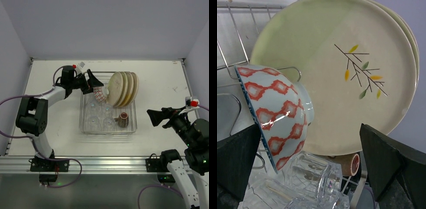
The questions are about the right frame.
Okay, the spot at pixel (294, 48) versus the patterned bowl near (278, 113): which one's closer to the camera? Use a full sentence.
Between the spot at pixel (294, 48) and the patterned bowl near (278, 113), the one closer to the camera is the patterned bowl near (278, 113).
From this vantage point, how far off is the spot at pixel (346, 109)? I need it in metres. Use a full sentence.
The distance between the lens and the spot at pixel (346, 109) is 0.235 m.
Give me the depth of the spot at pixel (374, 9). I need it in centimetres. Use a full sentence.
The spot at pixel (374, 9) appears at a camera distance of 17.9 cm.
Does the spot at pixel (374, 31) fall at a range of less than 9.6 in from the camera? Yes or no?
yes
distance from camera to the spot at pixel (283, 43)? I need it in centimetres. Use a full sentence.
The z-distance from the camera to the spot at pixel (283, 43) is 20.3 cm.
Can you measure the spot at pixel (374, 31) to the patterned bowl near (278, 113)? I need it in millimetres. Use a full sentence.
The spot at pixel (374, 31) and the patterned bowl near (278, 113) sit about 142 mm from each other.
